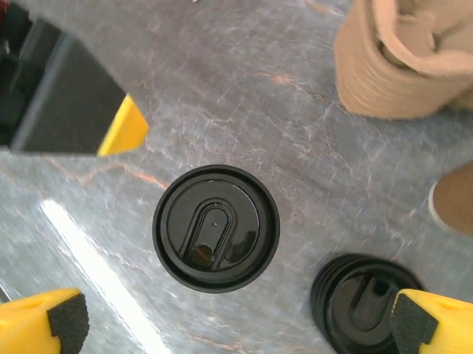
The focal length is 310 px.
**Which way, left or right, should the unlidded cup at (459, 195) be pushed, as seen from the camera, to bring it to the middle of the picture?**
left

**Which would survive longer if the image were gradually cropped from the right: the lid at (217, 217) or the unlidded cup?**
the lid

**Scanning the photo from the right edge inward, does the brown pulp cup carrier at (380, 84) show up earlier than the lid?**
yes

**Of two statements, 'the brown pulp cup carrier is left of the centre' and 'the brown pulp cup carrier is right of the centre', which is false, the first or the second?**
the first

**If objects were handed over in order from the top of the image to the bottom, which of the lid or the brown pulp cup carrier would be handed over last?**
the lid

